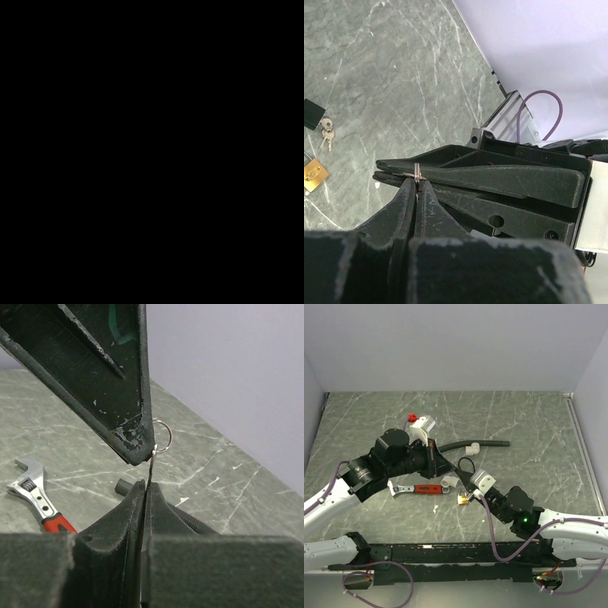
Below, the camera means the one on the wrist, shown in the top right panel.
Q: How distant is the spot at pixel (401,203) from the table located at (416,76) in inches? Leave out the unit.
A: 17.9
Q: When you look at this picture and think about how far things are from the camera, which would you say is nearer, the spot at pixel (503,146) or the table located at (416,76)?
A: spot at pixel (503,146)
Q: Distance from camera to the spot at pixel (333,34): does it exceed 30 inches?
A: No.
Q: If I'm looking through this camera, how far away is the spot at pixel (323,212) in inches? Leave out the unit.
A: 14.4
